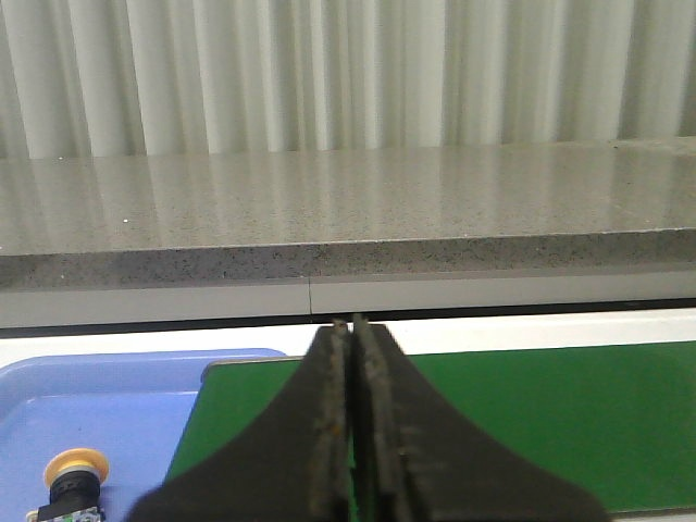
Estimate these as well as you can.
[INFO] depth at the green belt at (x=543, y=424): 318 millimeters
[INFO] the blue tray at (x=119, y=409) camera range: 457 millimeters
[INFO] the button at (x=74, y=479) depth from viewpoint: 346 millimeters
[INFO] closer to viewer the point at (x=474, y=69) vs the point at (x=108, y=427): the point at (x=108, y=427)
[INFO] the point at (x=308, y=107) or the point at (x=567, y=400) farther away: the point at (x=308, y=107)
[INFO] the green belt at (x=543, y=424) / the blue tray at (x=119, y=409) distance: 342 millimeters
[INFO] the point at (x=278, y=418) distance to camera: 79 millimeters
